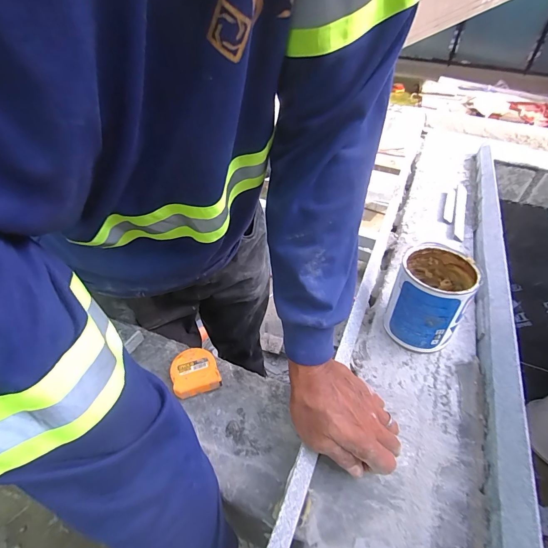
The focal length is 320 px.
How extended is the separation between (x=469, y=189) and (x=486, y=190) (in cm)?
6.9

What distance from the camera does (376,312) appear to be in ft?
1.731

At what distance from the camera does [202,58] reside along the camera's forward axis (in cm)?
19.7

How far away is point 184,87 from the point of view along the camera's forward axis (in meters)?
0.210

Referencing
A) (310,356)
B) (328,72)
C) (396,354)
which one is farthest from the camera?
(396,354)

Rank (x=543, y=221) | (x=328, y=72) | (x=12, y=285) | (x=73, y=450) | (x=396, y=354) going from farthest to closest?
(x=543, y=221) > (x=396, y=354) > (x=328, y=72) > (x=73, y=450) > (x=12, y=285)

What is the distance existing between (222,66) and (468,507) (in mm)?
459

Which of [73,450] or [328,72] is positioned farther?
[328,72]

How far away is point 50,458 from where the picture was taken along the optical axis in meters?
0.195

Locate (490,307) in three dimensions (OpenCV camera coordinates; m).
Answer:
(0.347, 0.054, 0.494)

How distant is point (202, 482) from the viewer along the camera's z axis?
0.306 meters

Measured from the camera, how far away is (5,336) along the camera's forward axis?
161 mm

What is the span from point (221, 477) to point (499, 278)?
519 millimetres

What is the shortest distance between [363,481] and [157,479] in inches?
8.72

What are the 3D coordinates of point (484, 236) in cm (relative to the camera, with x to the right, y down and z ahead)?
(44.1, -7.8, 65.2)

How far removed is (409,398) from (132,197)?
0.401m

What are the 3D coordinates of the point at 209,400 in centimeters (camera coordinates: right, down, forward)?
(-8.2, 16.4, 41.4)

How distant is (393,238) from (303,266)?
0.453 meters

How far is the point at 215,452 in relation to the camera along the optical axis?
0.368m

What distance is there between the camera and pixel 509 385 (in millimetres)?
383

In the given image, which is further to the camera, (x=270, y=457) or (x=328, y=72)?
(x=270, y=457)

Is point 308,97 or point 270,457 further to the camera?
point 270,457

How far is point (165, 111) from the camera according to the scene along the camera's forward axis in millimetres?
221
